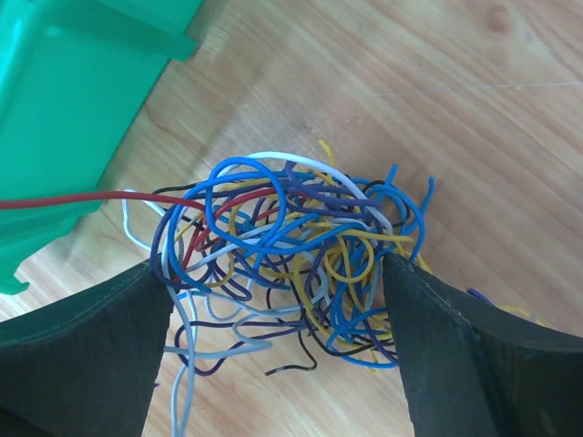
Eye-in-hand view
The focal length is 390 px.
I want to know how far point (x=444, y=314) is from the camera.
[1] 4.0 cm
[2] 19.0 cm
[3] 1.8 cm
[4] 8.7 cm

4

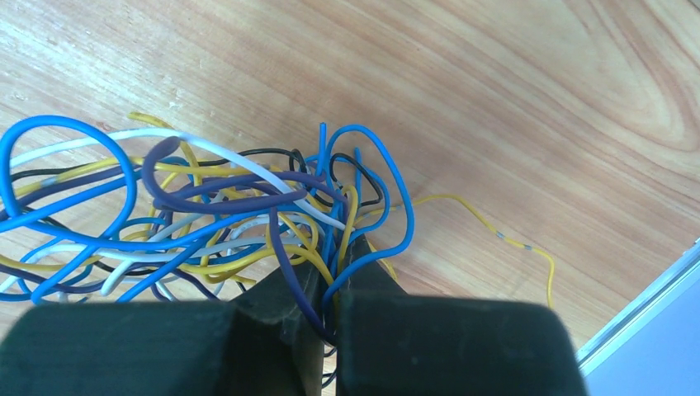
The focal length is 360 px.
I want to know how far point (x=633, y=43) is from the camera.
[1] 12.5 cm
[2] 5.7 cm

1

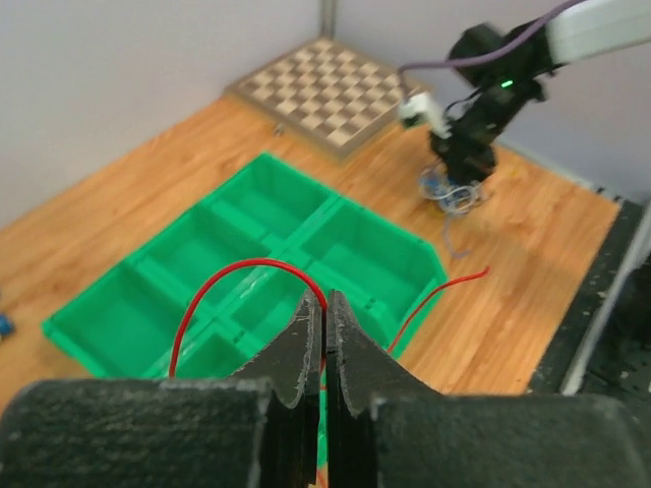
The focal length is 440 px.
I want to know how far point (x=495, y=50) is from the camera.
[1] 24.8 cm
[2] 53.2 cm

2

